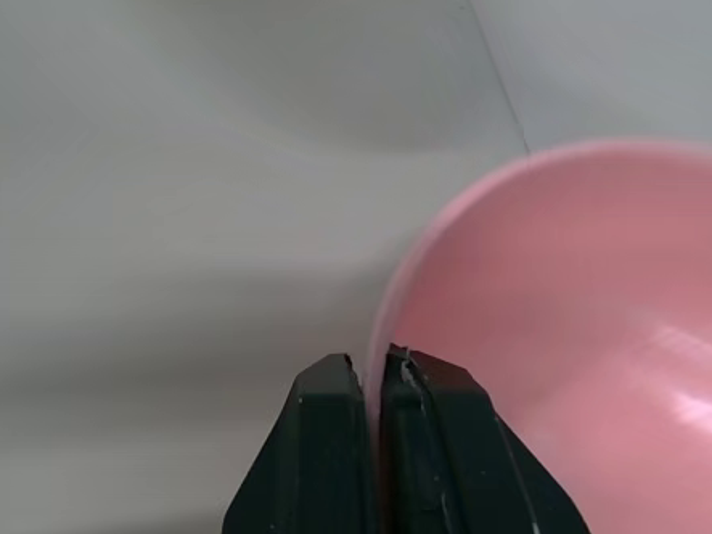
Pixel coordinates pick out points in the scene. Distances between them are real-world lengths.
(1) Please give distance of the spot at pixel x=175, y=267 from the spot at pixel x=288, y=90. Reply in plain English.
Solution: The 3D distance between the spot at pixel x=175, y=267 and the spot at pixel x=288, y=90 comes to 69 mm.
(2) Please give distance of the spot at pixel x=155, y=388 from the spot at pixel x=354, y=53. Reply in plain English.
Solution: The 3D distance between the spot at pixel x=155, y=388 and the spot at pixel x=354, y=53 comes to 128 mm.
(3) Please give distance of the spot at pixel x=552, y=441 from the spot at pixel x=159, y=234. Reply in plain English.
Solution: The 3D distance between the spot at pixel x=552, y=441 and the spot at pixel x=159, y=234 comes to 101 mm.
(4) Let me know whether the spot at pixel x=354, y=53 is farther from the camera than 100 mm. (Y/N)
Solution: Y
